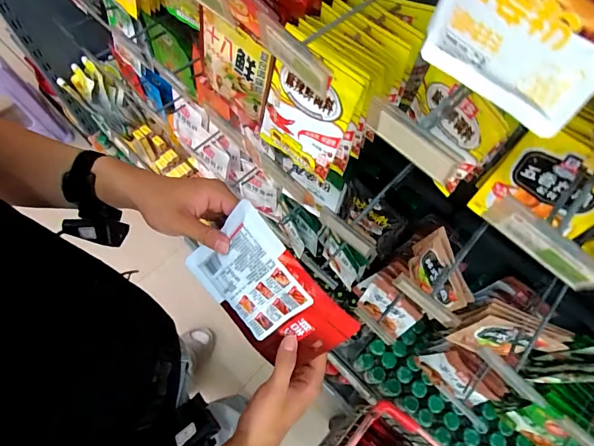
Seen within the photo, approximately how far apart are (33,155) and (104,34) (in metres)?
0.896

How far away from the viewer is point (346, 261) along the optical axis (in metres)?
0.900

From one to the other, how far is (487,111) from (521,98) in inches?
5.43

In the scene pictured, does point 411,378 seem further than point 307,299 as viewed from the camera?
Yes

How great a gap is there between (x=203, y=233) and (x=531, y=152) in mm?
372

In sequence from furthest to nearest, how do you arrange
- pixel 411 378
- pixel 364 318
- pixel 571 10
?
pixel 411 378
pixel 364 318
pixel 571 10

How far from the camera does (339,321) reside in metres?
0.372

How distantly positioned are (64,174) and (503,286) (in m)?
0.888

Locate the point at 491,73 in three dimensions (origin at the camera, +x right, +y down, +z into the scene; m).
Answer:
(0.148, -0.113, 0.277)

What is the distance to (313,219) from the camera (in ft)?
3.030

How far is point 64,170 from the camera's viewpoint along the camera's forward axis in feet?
1.379

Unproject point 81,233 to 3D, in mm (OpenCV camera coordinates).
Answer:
(-246, 12, 430)

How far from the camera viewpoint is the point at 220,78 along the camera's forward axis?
58.2 cm

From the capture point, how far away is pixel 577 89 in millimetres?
242

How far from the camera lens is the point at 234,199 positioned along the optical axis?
0.409 metres

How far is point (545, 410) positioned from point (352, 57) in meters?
0.793

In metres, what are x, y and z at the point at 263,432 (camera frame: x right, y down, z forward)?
(-0.034, 0.215, 0.384)

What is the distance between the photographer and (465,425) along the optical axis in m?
0.946

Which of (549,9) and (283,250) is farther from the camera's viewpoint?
(283,250)

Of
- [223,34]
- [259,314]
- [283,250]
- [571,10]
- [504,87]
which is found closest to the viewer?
[571,10]

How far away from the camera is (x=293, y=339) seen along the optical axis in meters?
0.398

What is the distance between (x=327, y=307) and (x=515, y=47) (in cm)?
26.6

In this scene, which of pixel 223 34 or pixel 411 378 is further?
pixel 411 378
